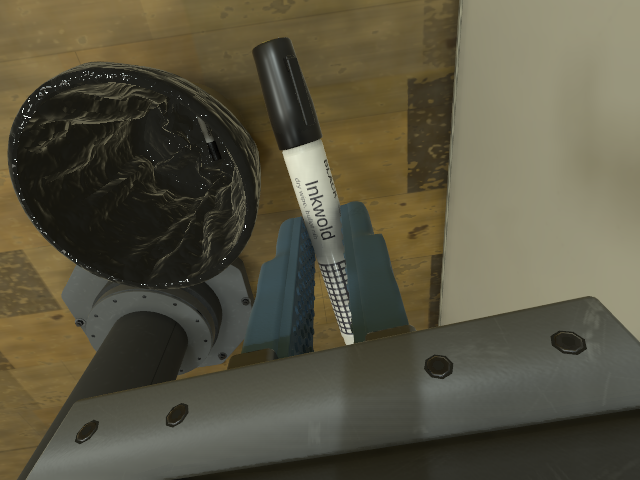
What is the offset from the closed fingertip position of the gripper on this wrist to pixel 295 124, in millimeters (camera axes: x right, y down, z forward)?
(-12, -39, -24)

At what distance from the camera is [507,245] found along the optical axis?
1.968 ft

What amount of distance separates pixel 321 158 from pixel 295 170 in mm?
12

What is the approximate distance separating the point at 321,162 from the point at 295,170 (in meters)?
0.011

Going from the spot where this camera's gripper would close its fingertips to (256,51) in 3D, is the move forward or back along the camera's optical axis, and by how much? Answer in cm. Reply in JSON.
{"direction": "back", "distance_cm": 2.8}

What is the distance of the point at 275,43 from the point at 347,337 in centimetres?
12.8

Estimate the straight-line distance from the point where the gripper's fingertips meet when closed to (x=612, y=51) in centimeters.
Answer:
39.8

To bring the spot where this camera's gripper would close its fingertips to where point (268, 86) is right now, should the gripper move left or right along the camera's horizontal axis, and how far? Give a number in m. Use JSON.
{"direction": "left", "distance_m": 0.022}

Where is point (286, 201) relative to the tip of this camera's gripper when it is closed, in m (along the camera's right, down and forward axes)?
(-0.082, -0.086, 0.657)

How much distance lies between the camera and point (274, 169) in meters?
0.771

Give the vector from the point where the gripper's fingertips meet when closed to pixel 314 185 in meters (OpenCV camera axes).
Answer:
(-0.005, -0.017, -0.015)

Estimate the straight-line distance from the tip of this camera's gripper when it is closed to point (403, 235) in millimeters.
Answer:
757

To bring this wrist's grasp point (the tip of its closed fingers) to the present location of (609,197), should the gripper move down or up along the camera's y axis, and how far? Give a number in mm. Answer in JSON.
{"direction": "up", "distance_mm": 42}

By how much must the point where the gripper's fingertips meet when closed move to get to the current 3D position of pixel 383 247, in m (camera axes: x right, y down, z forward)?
(0.018, 0.007, -0.041)

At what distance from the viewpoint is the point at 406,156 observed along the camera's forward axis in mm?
777

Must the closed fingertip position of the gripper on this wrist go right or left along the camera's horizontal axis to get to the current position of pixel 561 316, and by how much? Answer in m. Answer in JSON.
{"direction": "right", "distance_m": 0.039}

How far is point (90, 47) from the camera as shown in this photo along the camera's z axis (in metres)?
0.631

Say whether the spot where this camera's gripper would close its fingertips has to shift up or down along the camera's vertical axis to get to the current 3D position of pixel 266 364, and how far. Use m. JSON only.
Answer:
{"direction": "down", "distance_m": 0.031}

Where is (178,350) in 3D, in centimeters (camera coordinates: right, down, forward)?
(-31.1, 24.3, 75.9)

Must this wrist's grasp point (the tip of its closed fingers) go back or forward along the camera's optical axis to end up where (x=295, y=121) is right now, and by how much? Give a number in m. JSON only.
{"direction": "back", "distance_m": 0.024}
